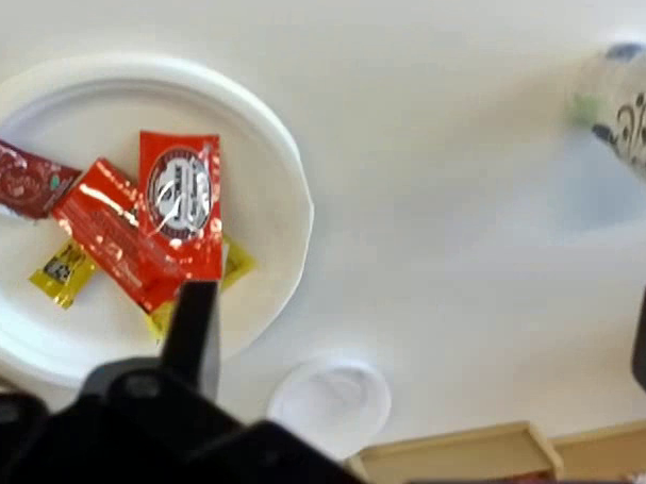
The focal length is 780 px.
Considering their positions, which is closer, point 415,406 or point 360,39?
point 360,39

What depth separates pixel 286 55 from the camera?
43.8cm

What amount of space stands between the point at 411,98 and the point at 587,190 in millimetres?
160

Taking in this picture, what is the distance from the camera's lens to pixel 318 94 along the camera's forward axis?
1.494 ft

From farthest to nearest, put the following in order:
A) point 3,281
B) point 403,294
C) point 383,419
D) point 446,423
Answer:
point 446,423 → point 383,419 → point 403,294 → point 3,281

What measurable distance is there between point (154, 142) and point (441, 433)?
354 mm

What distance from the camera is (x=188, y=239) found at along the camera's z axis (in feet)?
1.45

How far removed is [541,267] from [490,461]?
16.9cm

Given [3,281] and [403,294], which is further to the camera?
[403,294]

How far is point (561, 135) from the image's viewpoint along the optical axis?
1.714 ft

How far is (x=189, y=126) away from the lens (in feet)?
1.44

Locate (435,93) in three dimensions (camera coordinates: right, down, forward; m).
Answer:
(0.068, -0.091, 0.478)

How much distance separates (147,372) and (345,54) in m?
0.36

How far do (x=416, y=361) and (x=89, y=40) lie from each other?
33.3cm

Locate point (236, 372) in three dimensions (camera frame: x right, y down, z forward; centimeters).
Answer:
(-6.1, 9.2, 54.6)

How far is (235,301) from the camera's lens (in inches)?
19.88

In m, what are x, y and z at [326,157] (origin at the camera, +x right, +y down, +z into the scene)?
(0.002, -0.052, 0.479)

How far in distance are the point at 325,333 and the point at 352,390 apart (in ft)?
0.19

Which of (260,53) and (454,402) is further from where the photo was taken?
(454,402)

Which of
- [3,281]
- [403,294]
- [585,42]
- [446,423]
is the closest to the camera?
[3,281]

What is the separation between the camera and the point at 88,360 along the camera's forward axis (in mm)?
489

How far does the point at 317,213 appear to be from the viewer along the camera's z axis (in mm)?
498

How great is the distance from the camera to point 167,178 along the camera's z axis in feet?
1.43
